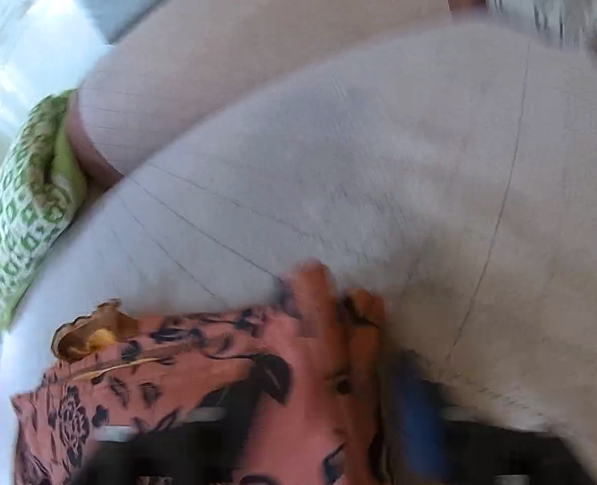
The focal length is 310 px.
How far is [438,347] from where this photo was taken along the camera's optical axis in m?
0.127

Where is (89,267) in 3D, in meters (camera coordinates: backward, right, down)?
(-0.345, -0.277, 0.025)

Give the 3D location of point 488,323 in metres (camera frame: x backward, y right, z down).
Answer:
(-0.121, 0.087, 0.036)

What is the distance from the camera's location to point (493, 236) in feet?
0.469

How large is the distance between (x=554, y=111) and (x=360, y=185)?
16.9 centimetres

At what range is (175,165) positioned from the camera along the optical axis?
1.240 feet

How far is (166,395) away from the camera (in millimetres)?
151

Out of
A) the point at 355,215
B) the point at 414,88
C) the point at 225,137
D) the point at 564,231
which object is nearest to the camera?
the point at 564,231

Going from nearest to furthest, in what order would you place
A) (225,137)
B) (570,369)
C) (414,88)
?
(570,369) → (414,88) → (225,137)

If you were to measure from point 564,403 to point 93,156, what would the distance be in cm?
67.0

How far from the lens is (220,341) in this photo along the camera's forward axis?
16.8 centimetres

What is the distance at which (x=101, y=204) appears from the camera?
0.456 meters

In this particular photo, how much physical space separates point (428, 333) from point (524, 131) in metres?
0.161

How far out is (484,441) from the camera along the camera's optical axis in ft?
0.193

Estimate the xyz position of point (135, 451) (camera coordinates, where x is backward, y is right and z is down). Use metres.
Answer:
(-0.061, -0.045, 0.053)

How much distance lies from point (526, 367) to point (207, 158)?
0.348 m

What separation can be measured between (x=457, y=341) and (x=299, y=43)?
0.398 m

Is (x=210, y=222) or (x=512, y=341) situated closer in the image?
(x=512, y=341)

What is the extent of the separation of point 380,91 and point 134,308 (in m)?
0.300

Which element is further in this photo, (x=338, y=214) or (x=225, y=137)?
(x=225, y=137)

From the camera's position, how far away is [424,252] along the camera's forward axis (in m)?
0.159

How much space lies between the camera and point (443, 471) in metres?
0.060

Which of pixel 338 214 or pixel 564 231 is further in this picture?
pixel 338 214
